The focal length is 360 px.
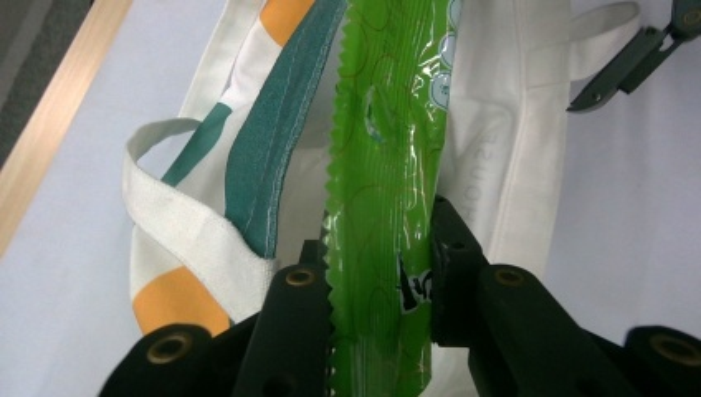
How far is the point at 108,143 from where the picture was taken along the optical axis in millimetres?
309

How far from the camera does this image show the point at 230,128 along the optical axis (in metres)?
0.23

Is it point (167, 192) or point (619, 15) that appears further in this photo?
point (619, 15)

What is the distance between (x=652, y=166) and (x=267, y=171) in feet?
0.90

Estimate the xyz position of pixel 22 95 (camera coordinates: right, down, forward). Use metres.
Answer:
(-1.109, -0.350, 1.202)

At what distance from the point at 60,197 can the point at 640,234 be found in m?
0.45

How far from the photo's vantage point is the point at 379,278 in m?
0.08

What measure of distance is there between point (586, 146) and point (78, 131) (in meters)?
0.42

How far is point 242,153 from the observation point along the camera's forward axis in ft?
0.43

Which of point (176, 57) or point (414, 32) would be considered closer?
point (414, 32)

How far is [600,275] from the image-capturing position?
9.22 inches

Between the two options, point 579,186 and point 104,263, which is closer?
point 579,186

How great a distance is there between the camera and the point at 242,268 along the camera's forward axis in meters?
0.11

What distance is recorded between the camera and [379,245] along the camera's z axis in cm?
7.8

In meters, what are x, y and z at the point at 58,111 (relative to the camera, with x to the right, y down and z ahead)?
(-0.285, -0.085, 0.347)

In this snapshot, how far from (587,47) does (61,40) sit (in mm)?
1602

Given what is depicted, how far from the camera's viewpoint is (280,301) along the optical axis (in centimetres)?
6.6

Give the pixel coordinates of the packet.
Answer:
[389,174]
